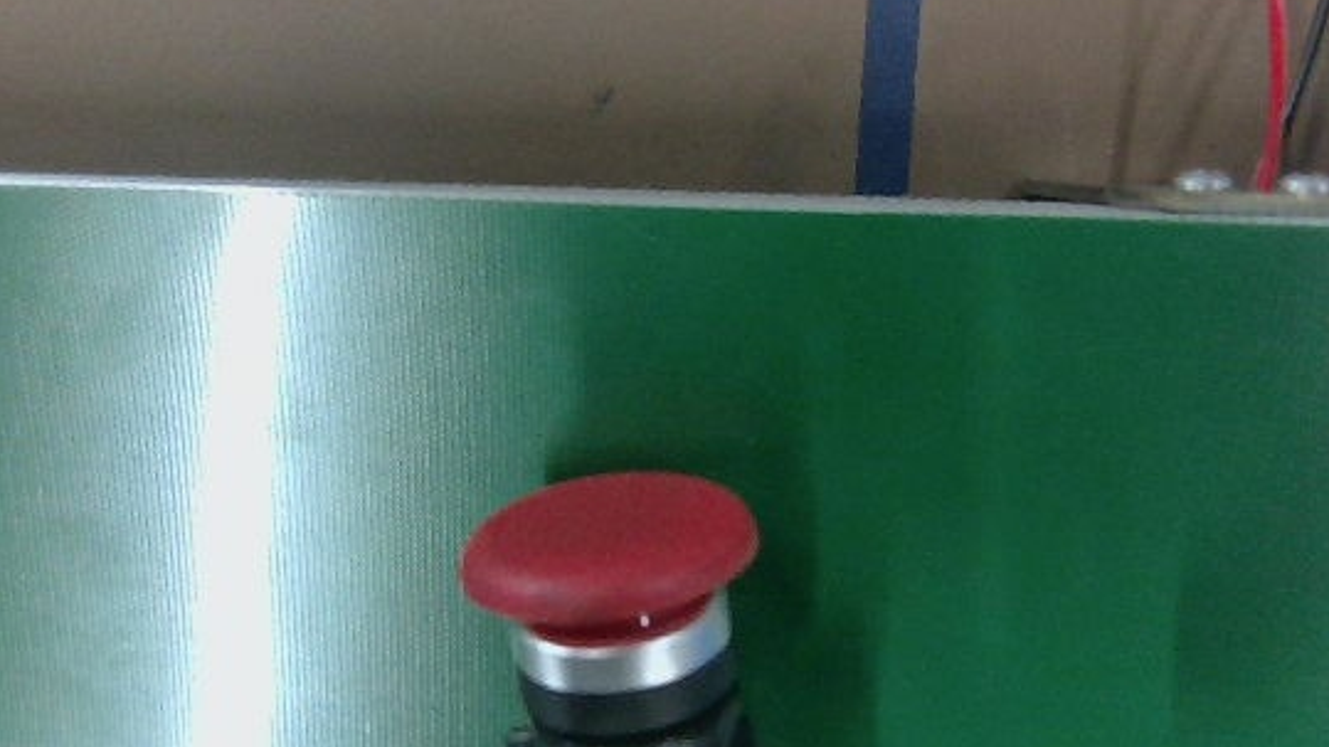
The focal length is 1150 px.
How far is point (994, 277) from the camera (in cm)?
15.8
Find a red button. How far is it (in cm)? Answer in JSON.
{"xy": [620, 555], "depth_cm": 14.4}
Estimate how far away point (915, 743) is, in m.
0.174
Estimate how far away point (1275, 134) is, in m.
0.215
